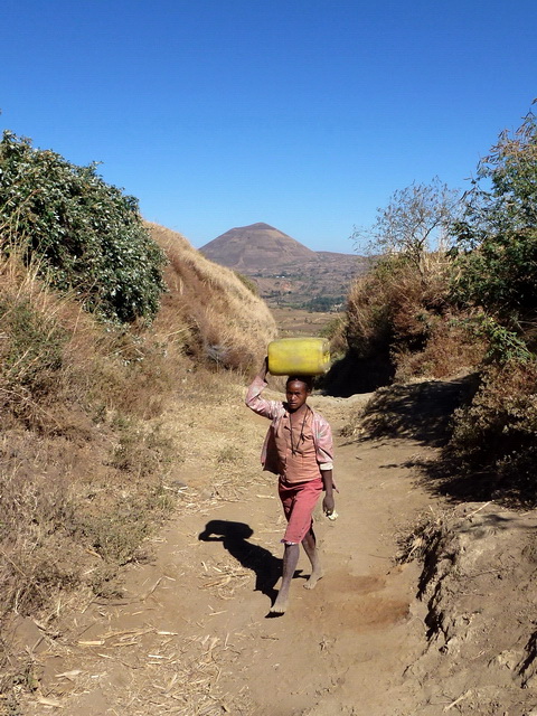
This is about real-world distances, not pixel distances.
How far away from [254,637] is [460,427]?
3.95 meters

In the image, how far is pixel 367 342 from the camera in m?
21.0

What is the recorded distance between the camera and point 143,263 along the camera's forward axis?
12.8 metres

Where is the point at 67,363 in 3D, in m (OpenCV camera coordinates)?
(-2.49, 0.06, 7.23)

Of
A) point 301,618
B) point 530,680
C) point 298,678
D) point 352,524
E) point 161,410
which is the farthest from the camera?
point 161,410

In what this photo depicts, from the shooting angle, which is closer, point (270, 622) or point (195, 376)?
point (270, 622)

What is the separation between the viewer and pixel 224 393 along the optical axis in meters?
12.3

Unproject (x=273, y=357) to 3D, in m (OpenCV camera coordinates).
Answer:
(0.04, 0.00, 4.37)

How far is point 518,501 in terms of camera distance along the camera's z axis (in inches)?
192

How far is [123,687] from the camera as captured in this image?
366 cm

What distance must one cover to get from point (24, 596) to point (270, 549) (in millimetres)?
2413

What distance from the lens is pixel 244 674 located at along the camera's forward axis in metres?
3.83

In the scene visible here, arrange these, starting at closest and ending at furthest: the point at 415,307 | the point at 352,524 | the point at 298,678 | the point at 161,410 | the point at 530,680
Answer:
the point at 530,680 → the point at 298,678 → the point at 352,524 → the point at 161,410 → the point at 415,307

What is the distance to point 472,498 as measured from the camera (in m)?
5.73

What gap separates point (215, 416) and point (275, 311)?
2279 inches

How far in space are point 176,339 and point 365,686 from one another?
1161 centimetres

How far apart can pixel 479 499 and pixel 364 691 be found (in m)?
2.76

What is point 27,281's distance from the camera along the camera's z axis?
7.72 m

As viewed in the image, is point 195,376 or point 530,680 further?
point 195,376

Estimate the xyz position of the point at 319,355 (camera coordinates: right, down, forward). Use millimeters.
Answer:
(372, -20, 4262)

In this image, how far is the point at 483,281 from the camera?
301 inches

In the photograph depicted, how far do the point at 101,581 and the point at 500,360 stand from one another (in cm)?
499

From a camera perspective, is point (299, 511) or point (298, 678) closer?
point (298, 678)
